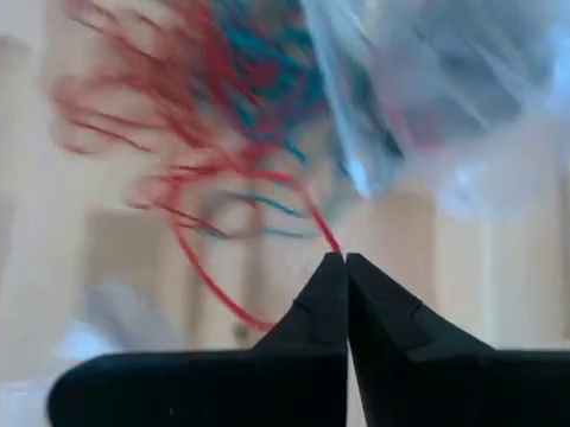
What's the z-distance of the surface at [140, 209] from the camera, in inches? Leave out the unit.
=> 9.5
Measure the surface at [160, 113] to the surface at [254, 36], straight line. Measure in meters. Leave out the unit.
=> 0.083
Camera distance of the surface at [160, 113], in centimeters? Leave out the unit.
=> 25.1
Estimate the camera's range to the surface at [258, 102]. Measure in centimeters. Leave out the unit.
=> 26.0
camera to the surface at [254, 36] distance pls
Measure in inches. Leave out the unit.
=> 10.4
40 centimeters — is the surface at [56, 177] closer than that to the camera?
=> yep
